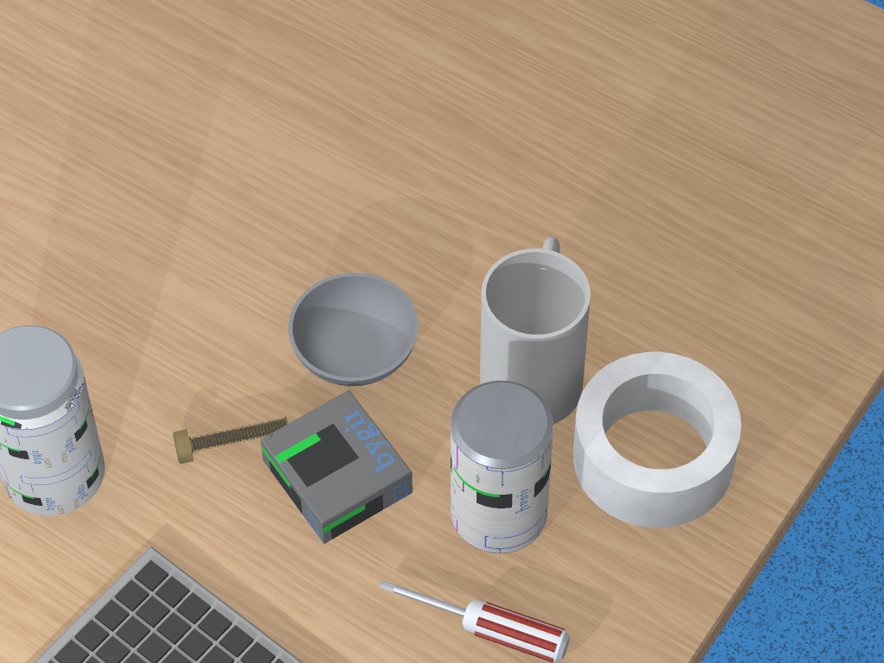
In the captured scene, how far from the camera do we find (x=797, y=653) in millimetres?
2547

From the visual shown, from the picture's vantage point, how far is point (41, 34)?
1897mm

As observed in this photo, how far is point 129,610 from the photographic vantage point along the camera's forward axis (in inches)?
63.14

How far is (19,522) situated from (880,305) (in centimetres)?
63.0

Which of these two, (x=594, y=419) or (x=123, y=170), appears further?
(x=123, y=170)

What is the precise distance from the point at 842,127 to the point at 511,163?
0.254 m

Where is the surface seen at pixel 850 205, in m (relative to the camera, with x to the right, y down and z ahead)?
(0.303, -0.093, 1.802)

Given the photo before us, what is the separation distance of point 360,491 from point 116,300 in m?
0.254

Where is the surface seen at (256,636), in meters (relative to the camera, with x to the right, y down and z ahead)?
(-0.122, 0.200, 1.593)

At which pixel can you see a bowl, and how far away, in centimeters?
(353,329), 173.8 centimeters

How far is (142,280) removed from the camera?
5.797ft

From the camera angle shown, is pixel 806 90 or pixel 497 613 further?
pixel 806 90

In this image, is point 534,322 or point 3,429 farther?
point 534,322

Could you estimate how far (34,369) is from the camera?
155.9 centimetres

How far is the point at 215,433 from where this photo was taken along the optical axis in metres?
1.677

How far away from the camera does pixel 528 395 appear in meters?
1.567

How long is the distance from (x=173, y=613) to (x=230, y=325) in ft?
0.789

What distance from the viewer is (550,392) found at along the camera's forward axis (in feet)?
5.447
